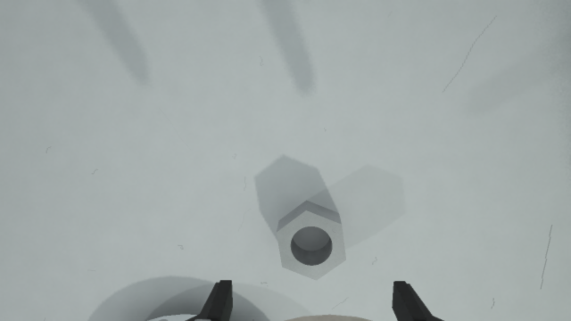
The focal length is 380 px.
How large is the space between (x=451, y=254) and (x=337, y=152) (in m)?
0.10

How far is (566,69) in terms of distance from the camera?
214 millimetres

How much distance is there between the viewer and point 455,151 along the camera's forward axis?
0.23m

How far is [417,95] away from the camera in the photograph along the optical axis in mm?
221

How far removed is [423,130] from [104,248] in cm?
21.9

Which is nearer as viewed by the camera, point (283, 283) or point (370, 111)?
point (370, 111)

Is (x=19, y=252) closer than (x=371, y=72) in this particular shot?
No

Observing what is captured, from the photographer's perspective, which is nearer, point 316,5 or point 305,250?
point 316,5

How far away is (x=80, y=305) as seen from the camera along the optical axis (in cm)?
26.2

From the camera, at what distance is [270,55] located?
22.2 cm

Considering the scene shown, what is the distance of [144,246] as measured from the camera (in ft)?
0.82

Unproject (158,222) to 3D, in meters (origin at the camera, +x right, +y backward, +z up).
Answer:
(-0.083, -0.246, -0.041)

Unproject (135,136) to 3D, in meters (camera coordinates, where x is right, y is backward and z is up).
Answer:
(-0.094, -0.236, 0.015)

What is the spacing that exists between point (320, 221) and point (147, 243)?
0.387ft

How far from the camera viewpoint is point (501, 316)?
0.24 m

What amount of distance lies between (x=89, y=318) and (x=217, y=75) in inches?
7.55

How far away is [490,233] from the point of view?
235mm
